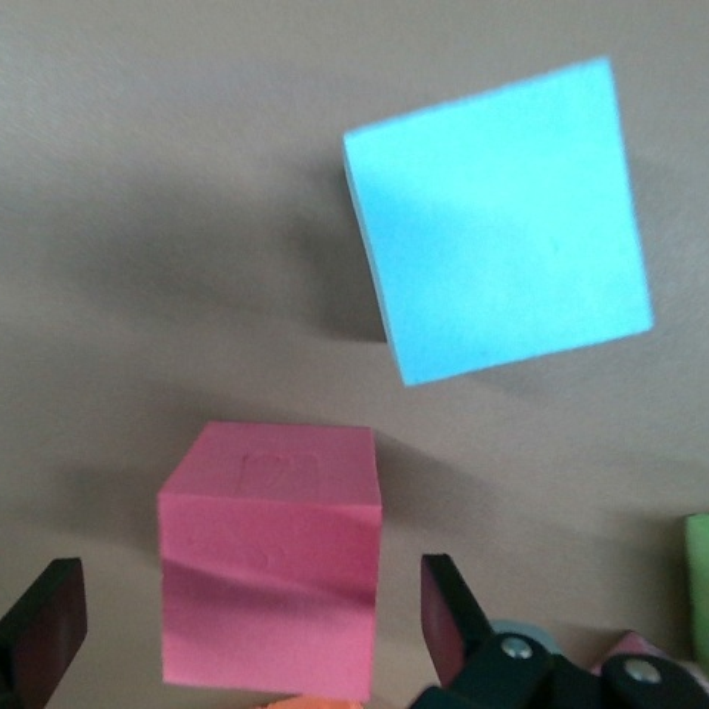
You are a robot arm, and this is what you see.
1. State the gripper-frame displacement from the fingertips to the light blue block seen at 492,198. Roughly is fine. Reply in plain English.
0.06 m to the right, 0.10 m up and 0.03 m back from the fingertips.
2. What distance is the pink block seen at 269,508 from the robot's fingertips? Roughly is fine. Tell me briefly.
About 0.03 m straight-line.
